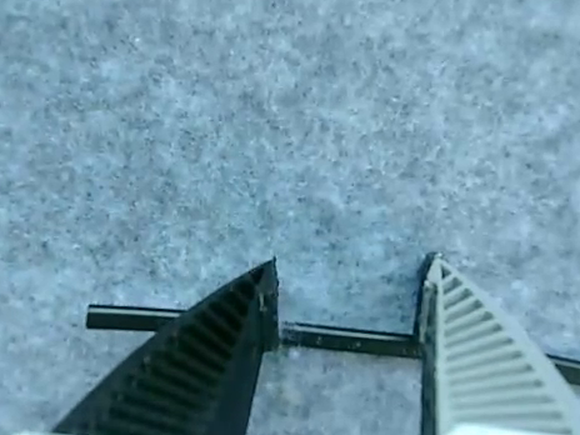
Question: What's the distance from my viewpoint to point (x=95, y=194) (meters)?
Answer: 0.137 m.

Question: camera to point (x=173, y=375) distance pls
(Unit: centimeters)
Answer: 9.6 cm.

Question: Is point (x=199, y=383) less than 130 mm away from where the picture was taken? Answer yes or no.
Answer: Yes.

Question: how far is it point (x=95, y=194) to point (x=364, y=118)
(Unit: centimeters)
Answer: 6.7 cm.

